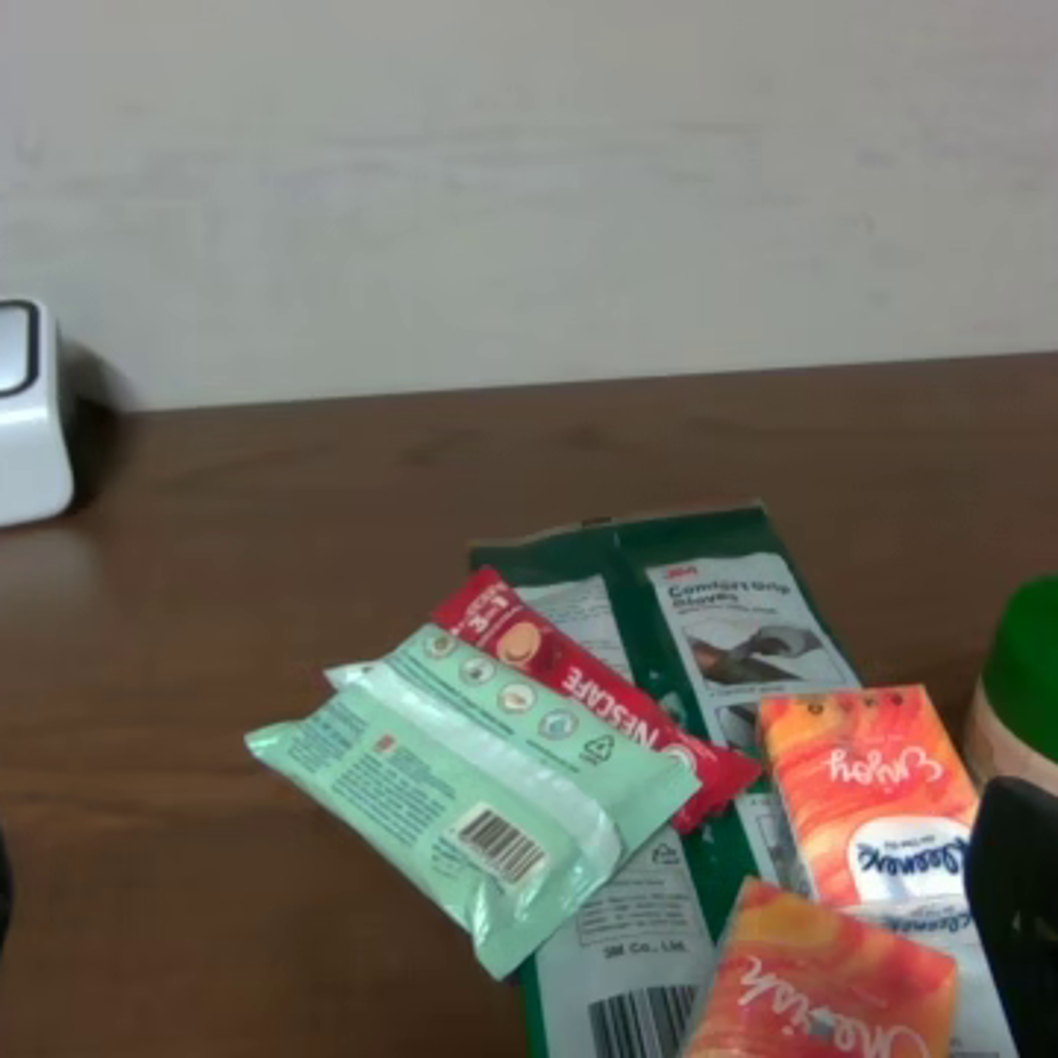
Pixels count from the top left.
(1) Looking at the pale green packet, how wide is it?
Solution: approx. 7.4 cm
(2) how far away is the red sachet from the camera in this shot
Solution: approx. 38.2 cm
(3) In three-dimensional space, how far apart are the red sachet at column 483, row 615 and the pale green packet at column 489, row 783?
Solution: approx. 9.9 cm
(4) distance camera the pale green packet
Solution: approx. 29.3 cm
